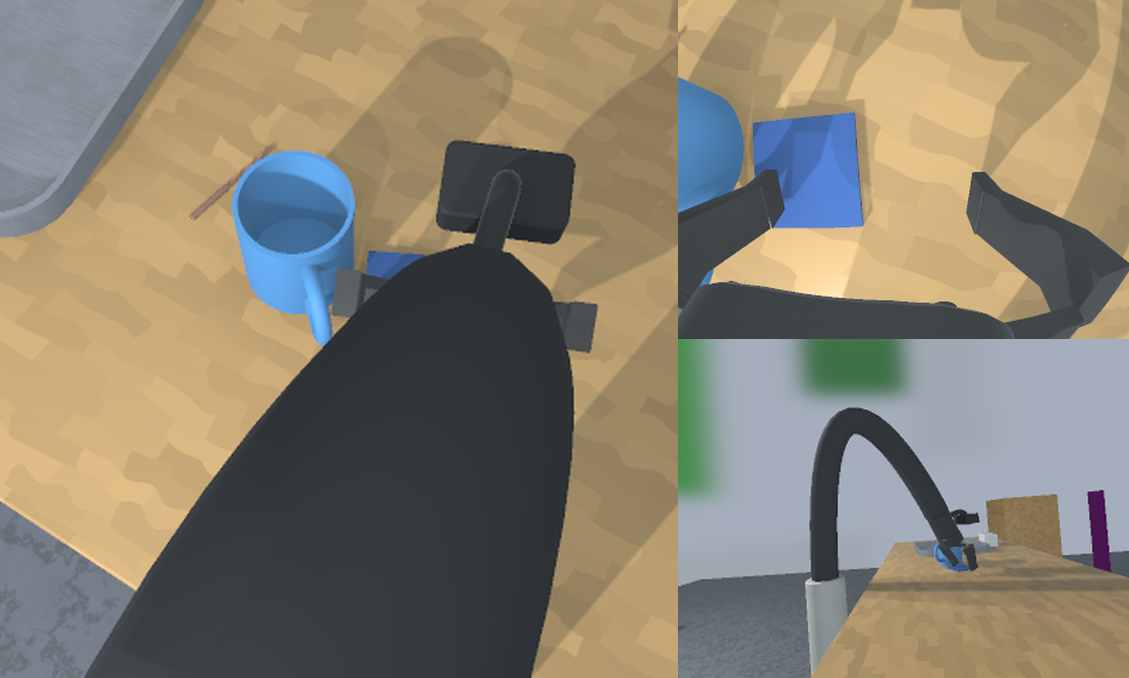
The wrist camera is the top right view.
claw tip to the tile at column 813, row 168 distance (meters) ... 0.03
